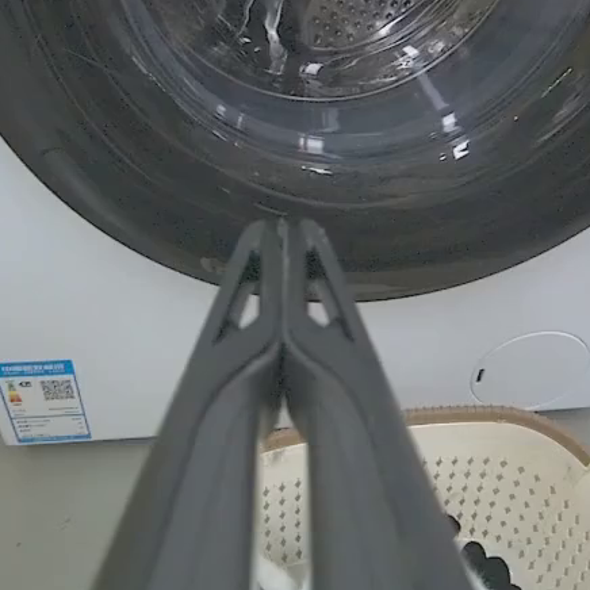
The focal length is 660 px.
How wide is the small printed label from the gripper's point of view?
Roughly 71mm.
What's the range from the camera to the small printed label?
Roughly 592mm.
